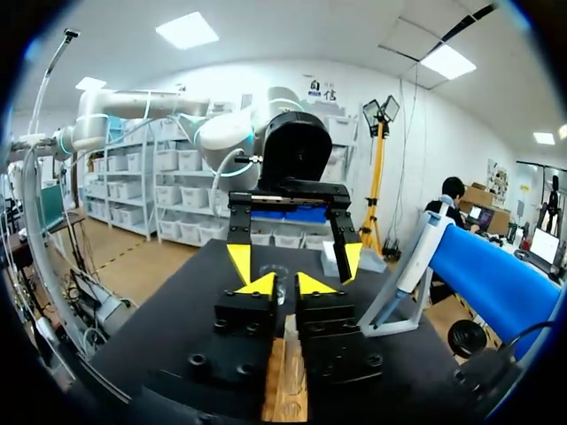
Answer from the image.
- Find the difference in distance from the camera, the spot at pixel (147, 179) versus the spot at pixel (380, 268).
[1] 7.29 meters [2] 1.52 meters [3] 3.33 meters [4] 0.69 meters
- 2
- Please report the distance between the lens and the spot at pixel (262, 236).
[1] 3.07 meters [2] 1.29 meters [3] 1.99 meters
- 3
- Could you estimate how far the spot at pixel (252, 173) is from the camera?
[1] 0.39 meters [2] 1.34 meters [3] 0.73 meters [4] 0.21 meters
- 1
- How far into the scene is the spot at pixel (402, 167), counting from the camera?
[1] 1.22 meters [2] 2.19 meters [3] 0.67 meters
- 2
